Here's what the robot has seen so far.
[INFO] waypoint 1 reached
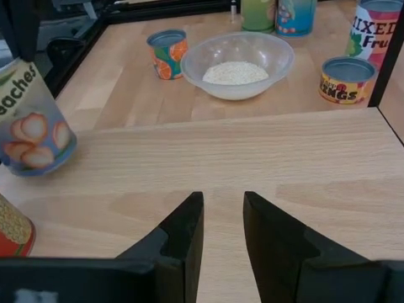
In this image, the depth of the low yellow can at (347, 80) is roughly 13.6 in.
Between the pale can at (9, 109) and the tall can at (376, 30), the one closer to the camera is the pale can.
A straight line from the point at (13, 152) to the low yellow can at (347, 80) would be 14.6 in long.
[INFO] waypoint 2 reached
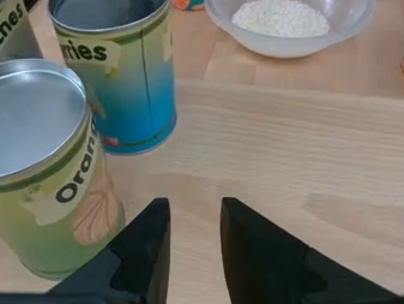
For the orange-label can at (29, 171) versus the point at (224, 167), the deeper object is the point at (224, 167).
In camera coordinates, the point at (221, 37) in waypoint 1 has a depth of 17.0 in.
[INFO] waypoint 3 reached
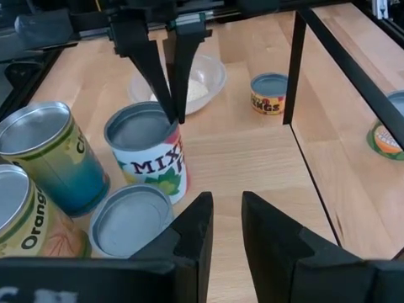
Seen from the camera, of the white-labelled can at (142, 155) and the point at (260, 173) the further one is the point at (260, 173).
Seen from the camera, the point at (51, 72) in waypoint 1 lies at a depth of 19.6 in.
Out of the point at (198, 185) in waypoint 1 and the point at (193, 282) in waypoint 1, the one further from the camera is the point at (198, 185) in waypoint 1.
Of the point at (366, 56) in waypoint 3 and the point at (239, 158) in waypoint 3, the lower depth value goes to the point at (239, 158) in waypoint 3.
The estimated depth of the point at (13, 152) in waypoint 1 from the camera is 8.7 in.
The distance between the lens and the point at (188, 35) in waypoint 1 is 22.6 in.
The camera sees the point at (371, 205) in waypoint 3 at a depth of 11.6 in.
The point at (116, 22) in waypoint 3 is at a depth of 7.4 in.
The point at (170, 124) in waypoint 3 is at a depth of 9.4 in.
